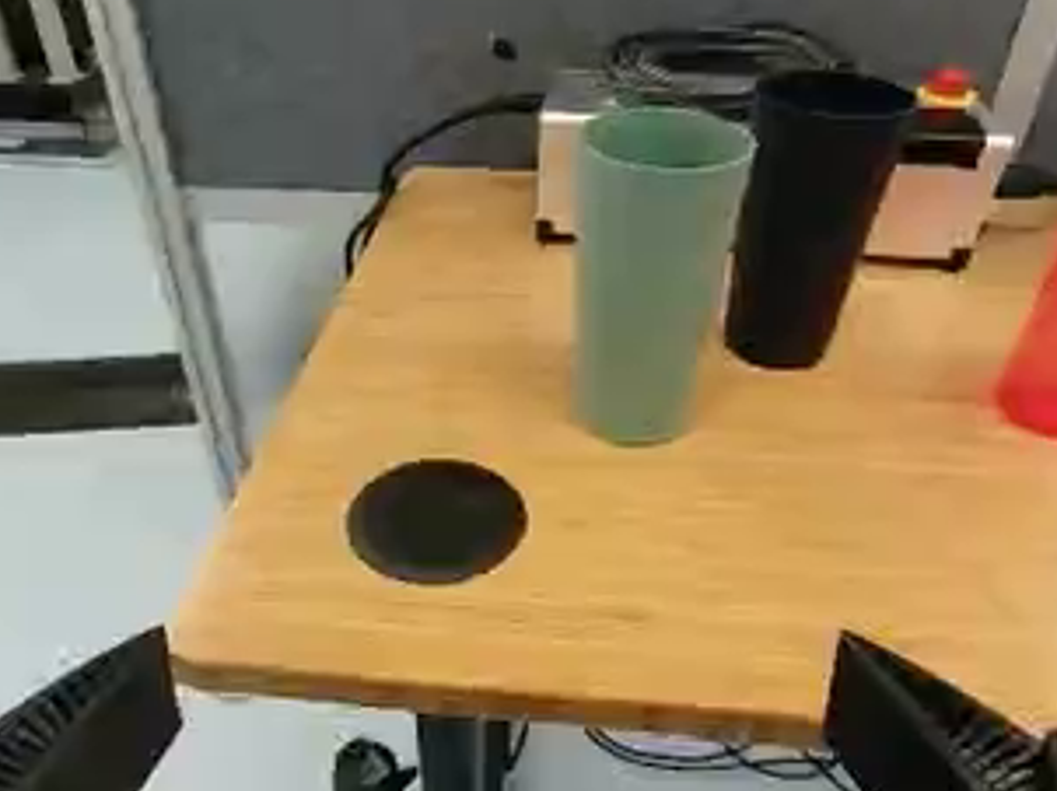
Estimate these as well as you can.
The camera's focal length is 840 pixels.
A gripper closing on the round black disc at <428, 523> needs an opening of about 0.09 meters.
